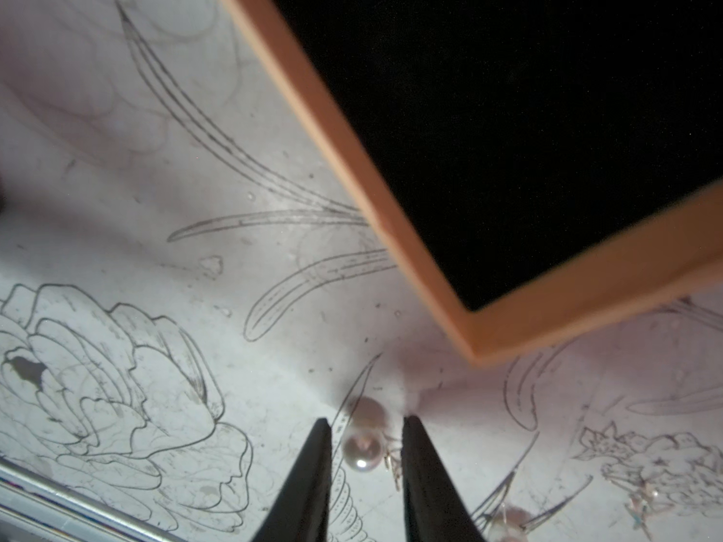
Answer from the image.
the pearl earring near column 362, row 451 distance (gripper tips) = 13 mm
